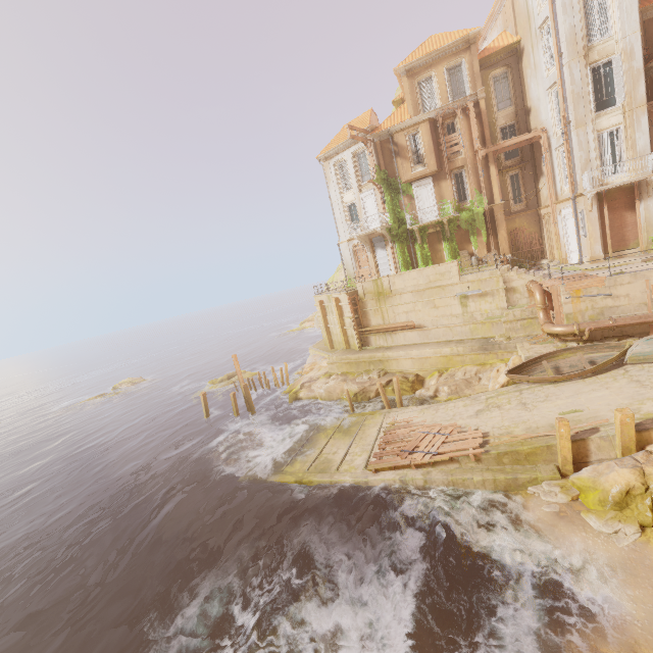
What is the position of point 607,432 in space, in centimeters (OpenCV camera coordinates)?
(1006, 378, 1168)

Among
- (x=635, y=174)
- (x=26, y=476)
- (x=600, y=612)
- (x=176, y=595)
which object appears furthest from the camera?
(x=26, y=476)

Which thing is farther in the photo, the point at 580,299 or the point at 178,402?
the point at 178,402

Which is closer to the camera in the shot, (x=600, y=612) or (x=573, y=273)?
(x=600, y=612)

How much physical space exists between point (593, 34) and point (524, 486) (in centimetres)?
2546

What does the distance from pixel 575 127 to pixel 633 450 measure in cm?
1950

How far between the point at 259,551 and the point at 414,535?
6540mm

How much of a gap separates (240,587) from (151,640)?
3.09 meters

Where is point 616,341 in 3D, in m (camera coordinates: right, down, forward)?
(14.93, 0.76, 16.80)

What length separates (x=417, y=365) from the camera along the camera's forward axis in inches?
946

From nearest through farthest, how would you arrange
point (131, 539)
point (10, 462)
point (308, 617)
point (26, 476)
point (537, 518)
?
1. point (308, 617)
2. point (537, 518)
3. point (131, 539)
4. point (26, 476)
5. point (10, 462)

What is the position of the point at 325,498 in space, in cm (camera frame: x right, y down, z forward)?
(-2, 813, 1545)

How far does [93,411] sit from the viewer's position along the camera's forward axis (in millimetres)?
45969

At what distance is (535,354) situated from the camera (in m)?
17.8

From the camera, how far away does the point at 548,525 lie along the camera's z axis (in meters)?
10.8

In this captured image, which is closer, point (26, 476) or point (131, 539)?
point (131, 539)

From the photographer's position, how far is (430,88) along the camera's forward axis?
85.7 ft

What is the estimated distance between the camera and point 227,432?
27328 mm

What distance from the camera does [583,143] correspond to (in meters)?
20.2

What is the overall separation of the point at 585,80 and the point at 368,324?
2054 centimetres

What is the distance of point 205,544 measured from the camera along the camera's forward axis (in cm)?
1501

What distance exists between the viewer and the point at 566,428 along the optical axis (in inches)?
463

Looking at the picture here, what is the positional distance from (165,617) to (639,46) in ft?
117
